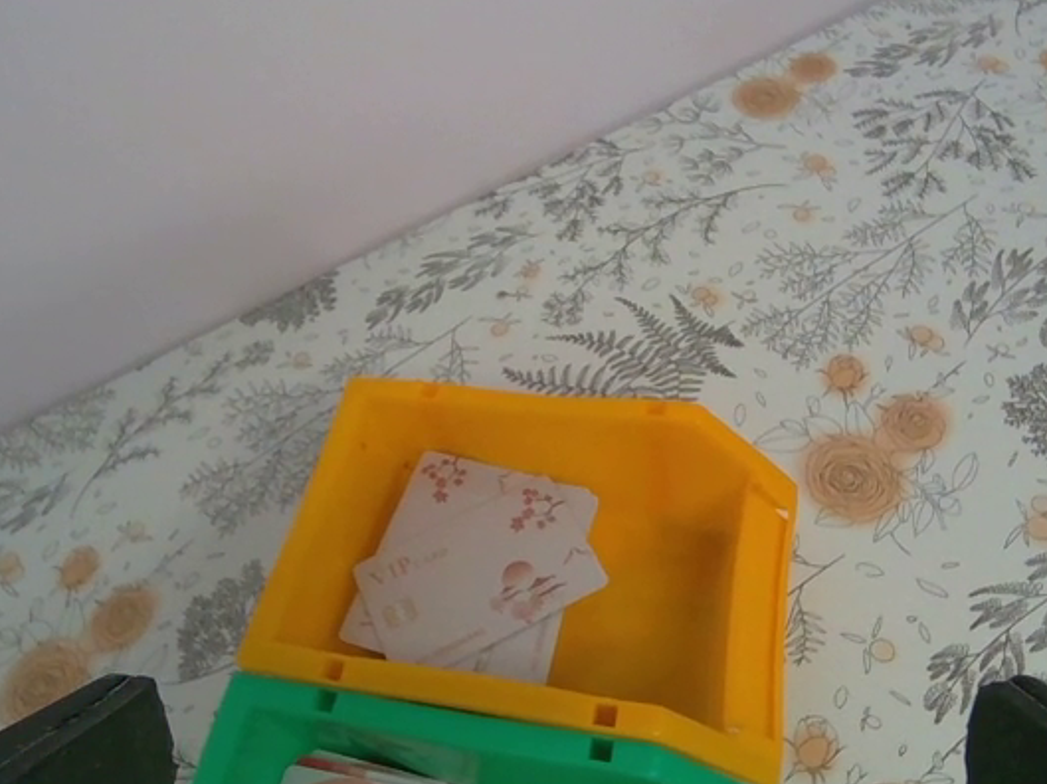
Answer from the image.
Query: How much does the orange tray measure along its longest side in centimetres?
Result: 18.0 cm
Query: what is distance of the orange tray to the camera
In centimetres, please.
Result: 34.3 cm
